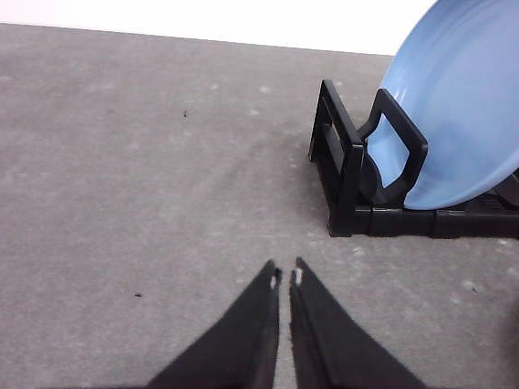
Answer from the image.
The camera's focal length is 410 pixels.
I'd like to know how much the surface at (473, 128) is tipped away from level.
71 degrees

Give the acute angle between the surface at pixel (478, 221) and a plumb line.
6 degrees

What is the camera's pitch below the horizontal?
36 degrees

